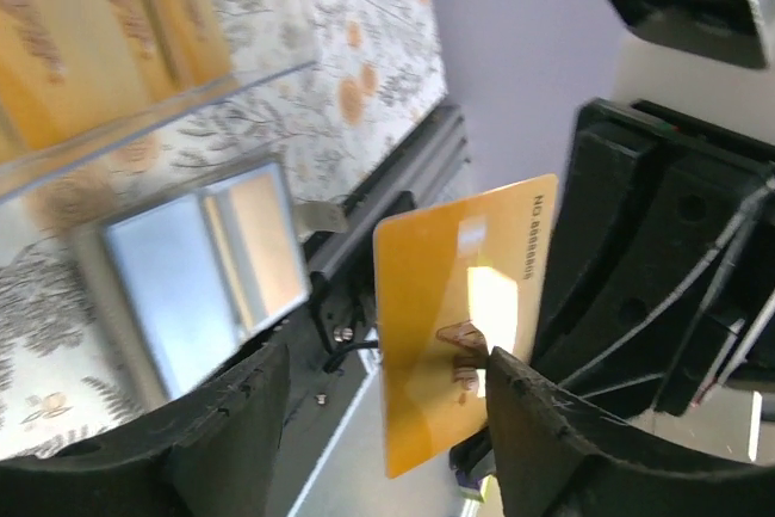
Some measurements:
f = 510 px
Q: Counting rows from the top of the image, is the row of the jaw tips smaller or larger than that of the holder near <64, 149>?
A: Larger
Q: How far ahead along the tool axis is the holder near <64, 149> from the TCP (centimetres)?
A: 9.8 centimetres
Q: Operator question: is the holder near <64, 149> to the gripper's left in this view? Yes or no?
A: Yes
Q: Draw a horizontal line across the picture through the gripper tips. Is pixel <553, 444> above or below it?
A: Below
